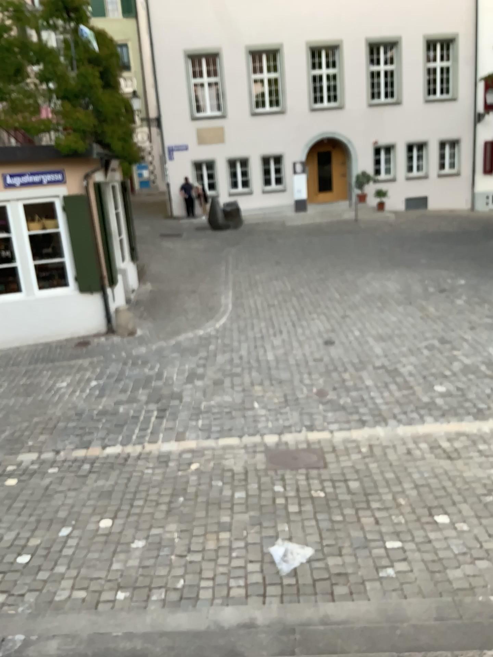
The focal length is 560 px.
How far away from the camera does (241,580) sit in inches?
145

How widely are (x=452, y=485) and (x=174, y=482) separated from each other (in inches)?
92.2

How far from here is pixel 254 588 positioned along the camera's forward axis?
359 cm

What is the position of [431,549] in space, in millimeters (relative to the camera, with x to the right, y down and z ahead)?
(1284, 1555, 3875)

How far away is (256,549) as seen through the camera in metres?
3.98

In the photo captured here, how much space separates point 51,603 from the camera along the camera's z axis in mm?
3496

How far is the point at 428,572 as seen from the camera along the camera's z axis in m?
3.65

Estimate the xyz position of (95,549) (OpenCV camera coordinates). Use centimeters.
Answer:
(-113, 165, 410)

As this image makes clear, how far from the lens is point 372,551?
12.8 ft

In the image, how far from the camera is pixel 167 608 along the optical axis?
133 inches

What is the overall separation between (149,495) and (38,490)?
1.02m

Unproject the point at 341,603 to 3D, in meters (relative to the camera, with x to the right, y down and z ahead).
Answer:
(0.56, 1.65, 3.32)

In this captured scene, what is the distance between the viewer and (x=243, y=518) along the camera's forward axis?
4.36 metres

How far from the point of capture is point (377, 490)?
4.57 metres
